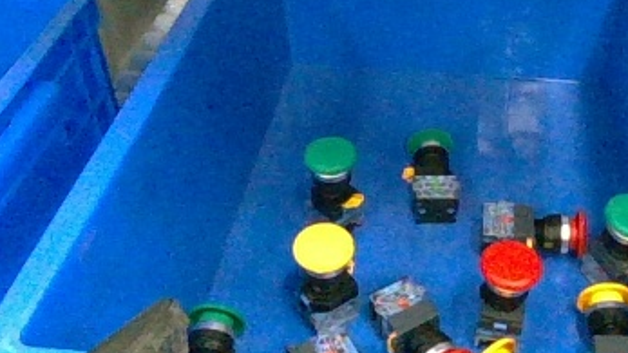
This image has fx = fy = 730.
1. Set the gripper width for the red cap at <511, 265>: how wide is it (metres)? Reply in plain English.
A gripper closing on the red cap at <511, 265> needs an opening of about 0.039 m.
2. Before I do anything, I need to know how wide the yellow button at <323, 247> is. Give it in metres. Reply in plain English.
The physical width of the yellow button at <323, 247> comes out to 0.038 m.
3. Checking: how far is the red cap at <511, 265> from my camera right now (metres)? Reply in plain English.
In camera coordinates, the red cap at <511, 265> has a depth of 0.463 m.
